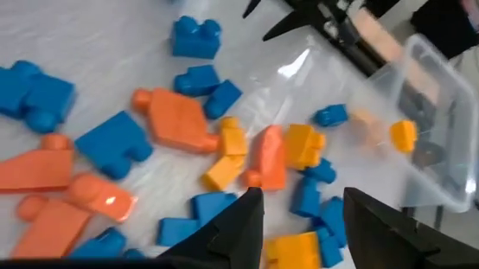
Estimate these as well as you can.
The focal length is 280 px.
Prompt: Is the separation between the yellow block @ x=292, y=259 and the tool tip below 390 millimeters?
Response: Yes.

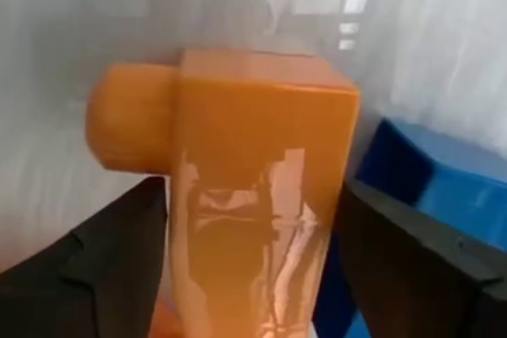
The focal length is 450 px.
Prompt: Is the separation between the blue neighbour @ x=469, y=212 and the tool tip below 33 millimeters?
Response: No.

